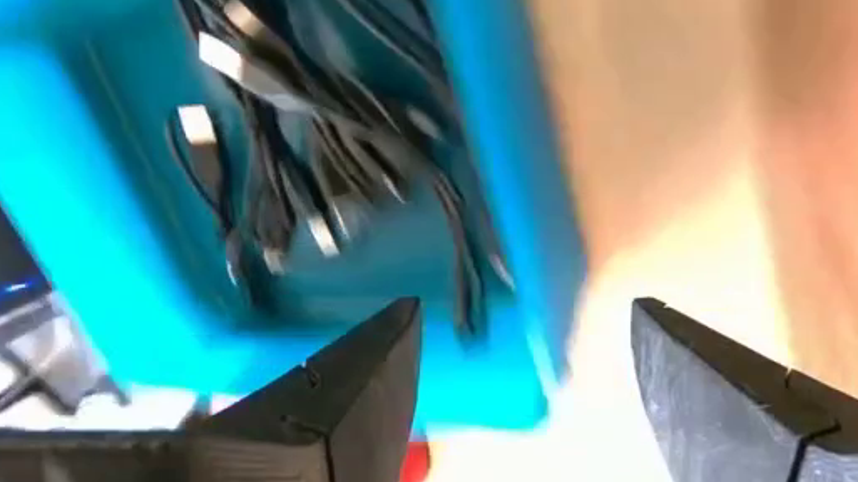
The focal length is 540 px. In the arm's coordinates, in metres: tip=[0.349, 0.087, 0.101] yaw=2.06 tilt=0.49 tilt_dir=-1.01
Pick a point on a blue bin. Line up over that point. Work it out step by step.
Blue bin: pixel (72, 67)
Where the gripper would land: (645, 201)
Gap right in the image ≈ -0.279 m
Gap up in the image ≈ 0.038 m
Image right, in the arm's axes = (cos(yaw), sin(yaw)) = (cos(2.06), sin(2.06)) = (-0.470, 0.883)
Image up, in the arm's axes = (-sin(yaw), cos(yaw)) = (-0.883, -0.470)
Move = gap right × image right + gap up × image up = -0.279 × (-0.470, 0.883) + 0.038 × (-0.883, -0.470) = (0.098, -0.264) m
Goal = tip + move = (0.349, 0.087) + (0.098, -0.264) = (0.447, -0.177) m
Distance to move = √(0.098² + (-0.264)²) = 0.282 m
Lined up already (within 0.02 m)? 0.282 ≥ 0.02, so no
